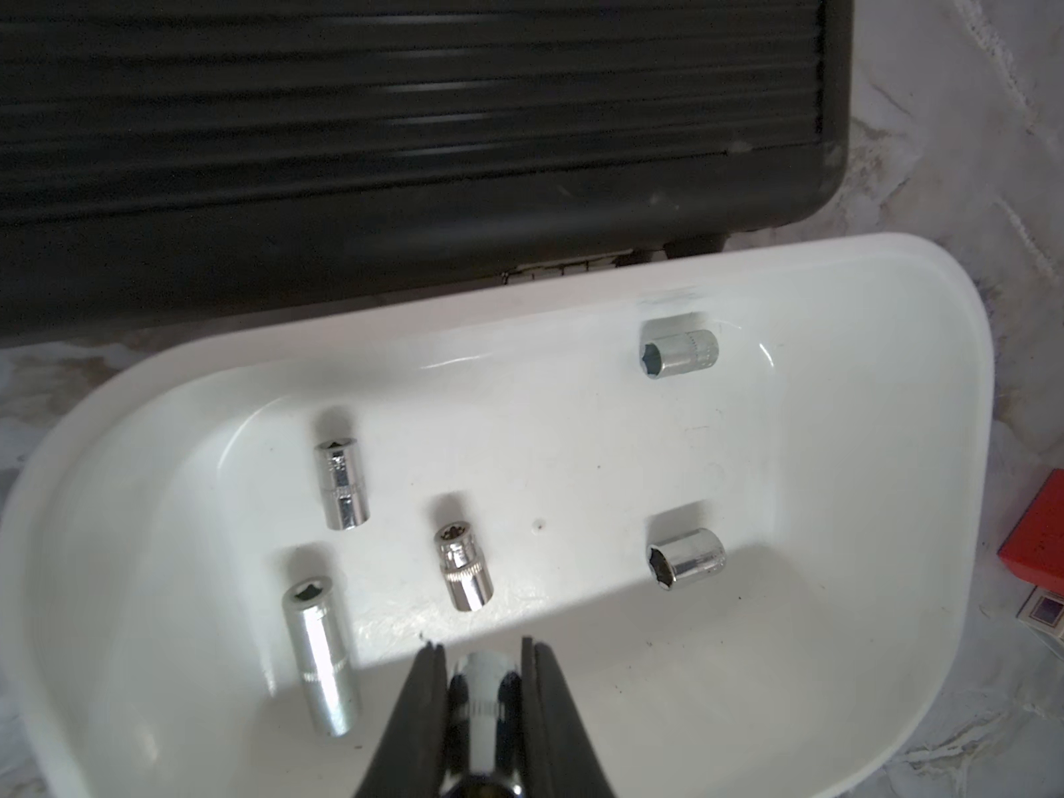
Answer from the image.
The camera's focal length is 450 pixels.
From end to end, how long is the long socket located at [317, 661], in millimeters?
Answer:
Approximately 50 millimeters.
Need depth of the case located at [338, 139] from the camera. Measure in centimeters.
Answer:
Approximately 8.0 centimeters.
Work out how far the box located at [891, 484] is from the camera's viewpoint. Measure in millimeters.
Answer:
Approximately 152 millimeters.
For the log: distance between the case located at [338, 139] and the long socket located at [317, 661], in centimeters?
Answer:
Approximately 13.9 centimeters.
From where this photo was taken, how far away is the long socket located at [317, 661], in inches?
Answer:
Approximately 5.7 inches.
